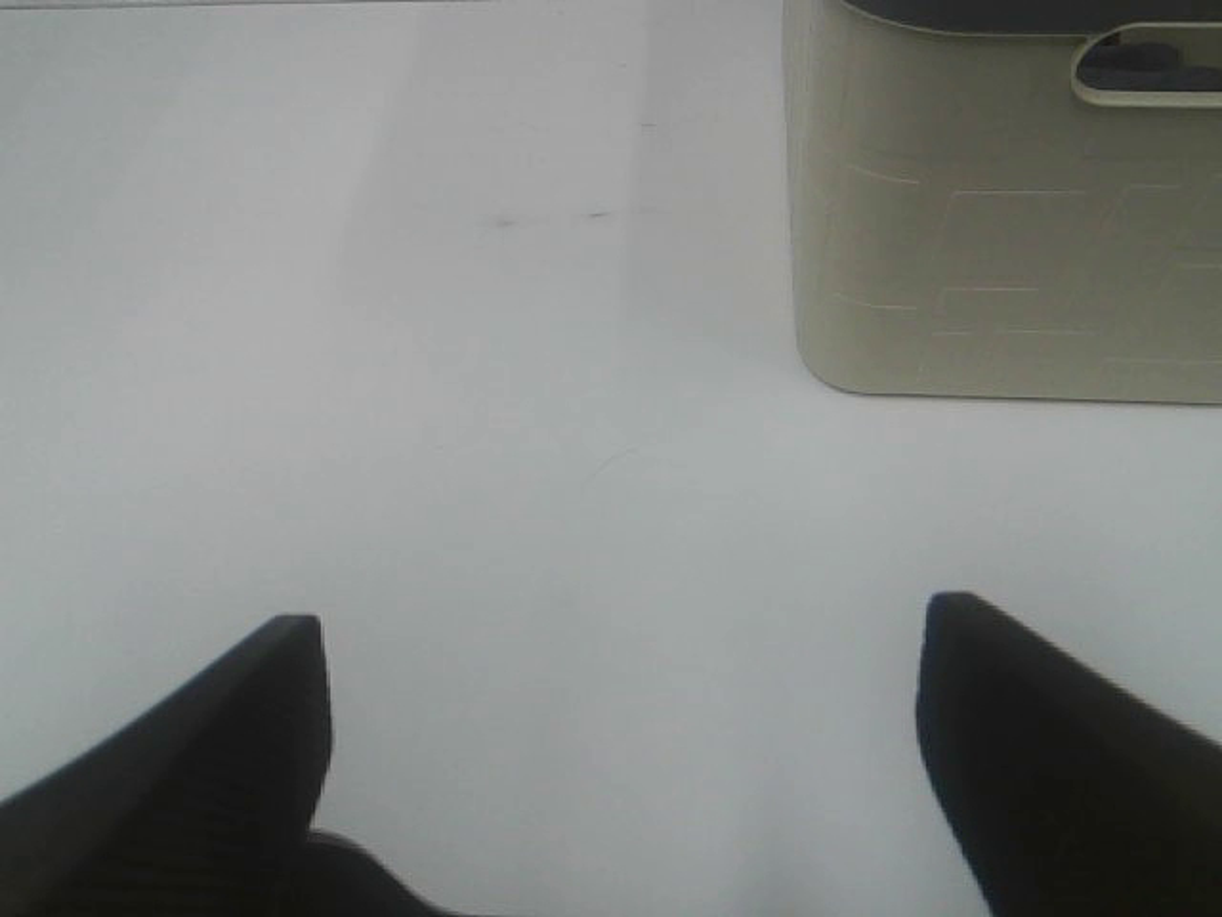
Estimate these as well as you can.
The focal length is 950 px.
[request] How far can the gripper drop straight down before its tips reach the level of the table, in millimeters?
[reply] 240
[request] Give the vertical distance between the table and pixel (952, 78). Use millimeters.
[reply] 175
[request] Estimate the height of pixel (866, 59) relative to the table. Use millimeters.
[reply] 177
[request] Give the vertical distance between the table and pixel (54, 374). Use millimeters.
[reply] 0
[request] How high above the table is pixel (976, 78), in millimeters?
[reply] 175
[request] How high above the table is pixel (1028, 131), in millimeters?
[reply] 155
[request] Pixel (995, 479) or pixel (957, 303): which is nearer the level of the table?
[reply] pixel (995, 479)
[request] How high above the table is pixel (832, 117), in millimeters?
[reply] 149
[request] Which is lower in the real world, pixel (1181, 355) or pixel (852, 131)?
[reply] pixel (1181, 355)
